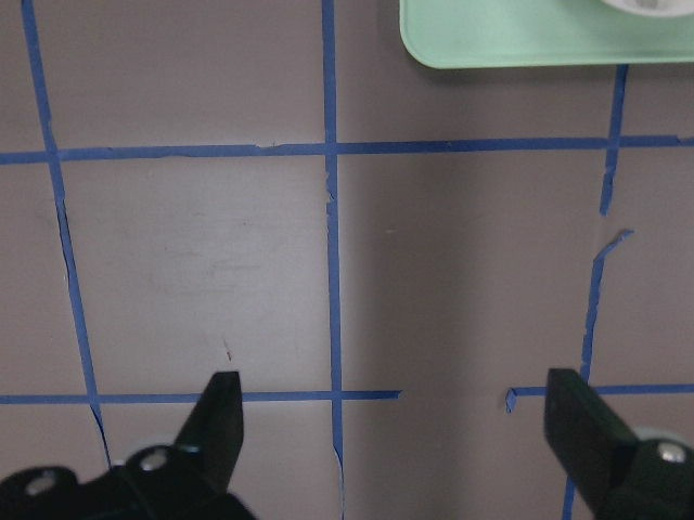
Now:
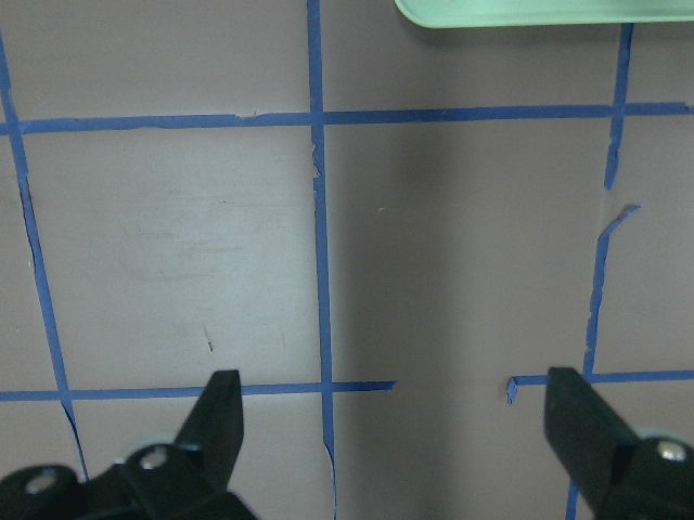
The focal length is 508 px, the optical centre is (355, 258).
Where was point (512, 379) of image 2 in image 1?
[511, 390]
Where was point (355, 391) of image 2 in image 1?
[363, 399]
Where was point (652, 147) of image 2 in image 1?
[645, 177]
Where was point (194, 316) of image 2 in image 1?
[215, 329]
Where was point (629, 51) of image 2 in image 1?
[624, 89]
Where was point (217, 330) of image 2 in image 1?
[236, 342]
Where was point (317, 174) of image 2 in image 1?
[330, 199]
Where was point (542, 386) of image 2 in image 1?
[541, 396]
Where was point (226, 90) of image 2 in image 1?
[247, 122]
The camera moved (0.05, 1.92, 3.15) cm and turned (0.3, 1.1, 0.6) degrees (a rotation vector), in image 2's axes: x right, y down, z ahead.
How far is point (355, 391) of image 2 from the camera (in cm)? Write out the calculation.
Same point in image 1: (363, 399)
Lens distortion: small
With the camera's turn undone = (363, 399) rotated by (-0.3, -1.1, -0.6) degrees = (355, 402)
Shift in y = 402 - 391 = 11 px
Pixels from centre = 402 - 258 = 144 px
Depth = (focal length · move down - pixels from centre · move ahead) / shift = (508 · 1.92 - 144 · 3.15) / 11 = (975.36 - 453.6) / 11 = 521.76 / 11 = 47.4 cm
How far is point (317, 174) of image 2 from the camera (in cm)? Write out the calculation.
Same point in image 1: (330, 199)
Lens distortion: small
With the camera's turn undone = (330, 199) rotated by (-0.3, -1.1, -0.6) degrees = (320, 202)
Shift in y = 202 - 174 = 28 px
Pixels from centre = 202 - 258 = -56 px
Depth = (focal length · move down - pixels from centre · move ahead) / shift = (508 · 1.92 - (-56) · 3.15) / 28 = (975.36 - (-176.4)) / 28 = 1151.76 / 28 = 41.1 cm
